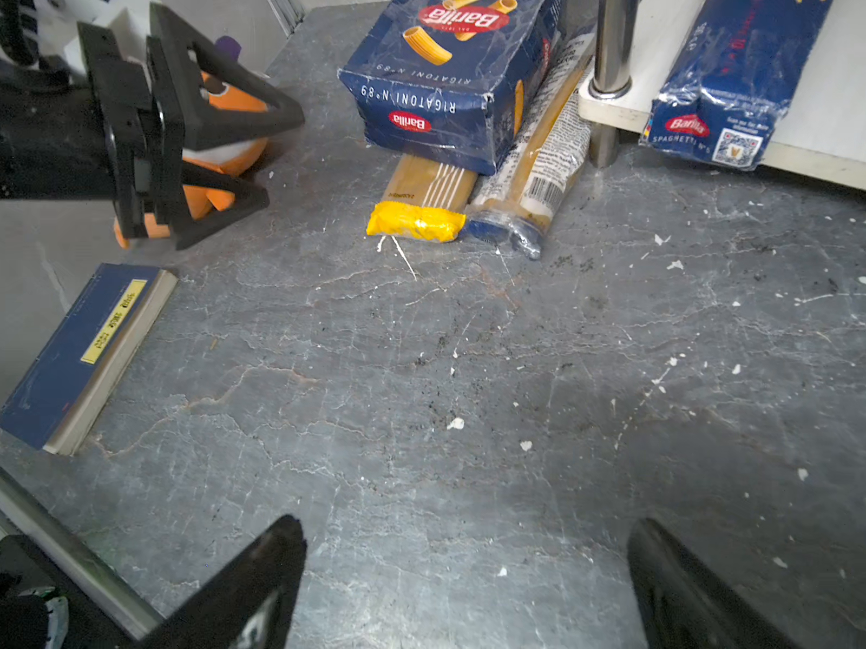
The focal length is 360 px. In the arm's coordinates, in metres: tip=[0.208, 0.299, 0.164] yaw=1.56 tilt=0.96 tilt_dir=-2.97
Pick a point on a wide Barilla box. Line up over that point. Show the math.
Wide Barilla box: pixel (441, 75)
Spot straight below the gripper: (526, 525)
Offset right in the image ≈ -0.032 m
Offset up in the image ≈ 0.303 m
Image right, in the arm's axes = (cos(yaw), sin(yaw)) = (cos(1.56), sin(1.56)) = (0.011, 1.000)
Image up, in the arm's axes = (-sin(yaw), cos(yaw)) = (-1.000, 0.011)
Move = offset right · image right + offset up · image up = -0.032 · (0.011, 1.000) + 0.303 · (-1.000, 0.011) = (-0.303, -0.029) m
Goal = tip + move = (0.208, 0.299) + (-0.303, -0.029) = (-0.095, 0.270) m
Distance to move = √((-0.303)² + (-0.029)²) = 0.304 m
Lined up before the move (within 0.02 m)? 0.304 ≥ 0.02, so no
